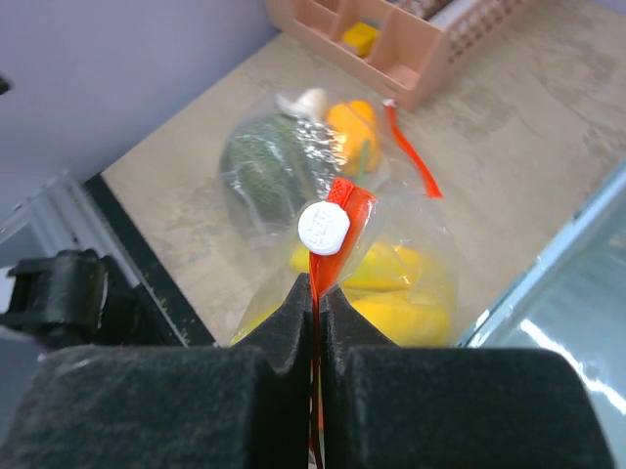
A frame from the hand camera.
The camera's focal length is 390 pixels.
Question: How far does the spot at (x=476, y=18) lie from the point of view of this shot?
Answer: Somewhere near 0.492 m.

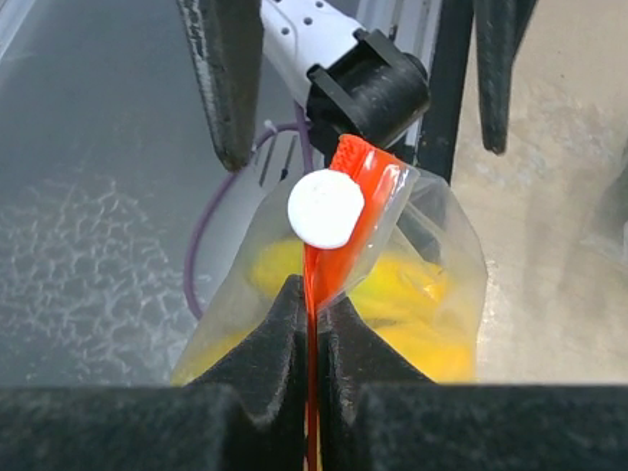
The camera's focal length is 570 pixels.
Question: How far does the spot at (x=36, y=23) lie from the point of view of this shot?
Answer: Somewhere near 0.691 m.

